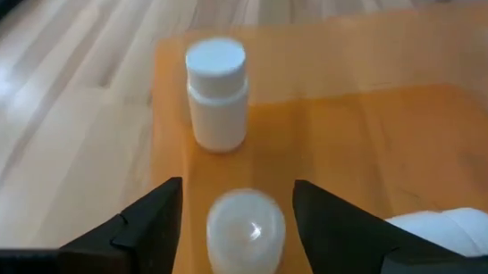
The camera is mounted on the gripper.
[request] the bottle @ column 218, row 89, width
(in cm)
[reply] 3.8 cm
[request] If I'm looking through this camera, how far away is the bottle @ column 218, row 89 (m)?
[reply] 0.169 m
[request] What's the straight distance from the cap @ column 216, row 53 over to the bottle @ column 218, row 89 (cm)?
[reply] 2.2 cm
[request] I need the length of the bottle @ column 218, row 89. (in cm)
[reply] 7.8 cm
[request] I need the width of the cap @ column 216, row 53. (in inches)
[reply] 1.3 in
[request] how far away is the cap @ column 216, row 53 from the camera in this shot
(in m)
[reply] 0.173 m
